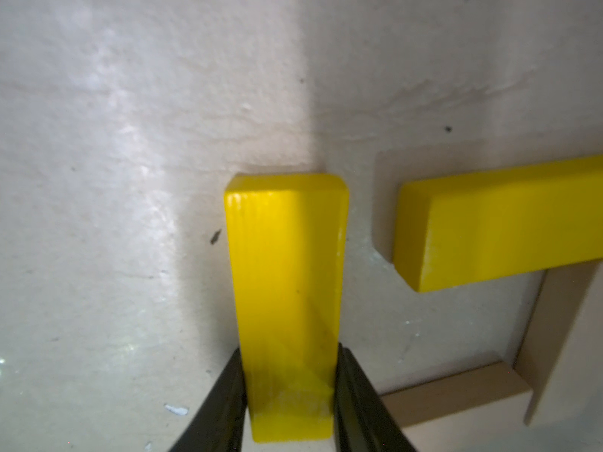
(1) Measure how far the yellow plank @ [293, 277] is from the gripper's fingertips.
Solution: 46 mm
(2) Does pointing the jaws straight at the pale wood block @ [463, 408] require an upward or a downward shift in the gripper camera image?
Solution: Down
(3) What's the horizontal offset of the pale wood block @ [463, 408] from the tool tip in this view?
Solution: Right: 72 mm
